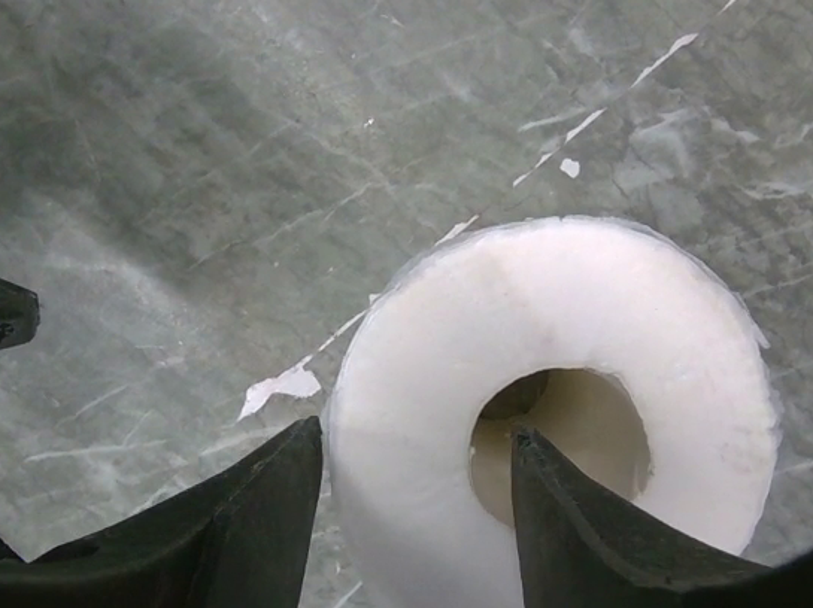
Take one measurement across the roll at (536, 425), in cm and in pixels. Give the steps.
True size ~ 10.1 cm
Edges: (343, 524), (750, 317)
Size in the image = sqrt((750 - 343)**2 + (524 - 317)**2) = 457 px
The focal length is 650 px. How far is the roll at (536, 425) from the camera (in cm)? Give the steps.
Depth = focal length * true size / size in the image = 650 * 10.1 / 457 = 14.4 cm
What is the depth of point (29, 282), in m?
0.230
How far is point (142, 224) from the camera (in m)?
0.228
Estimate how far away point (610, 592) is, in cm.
6.2
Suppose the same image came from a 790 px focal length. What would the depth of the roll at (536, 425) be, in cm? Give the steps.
Depth = focal length * true size / size in the image = 790 * 10.1 / 457 = 17.5 cm
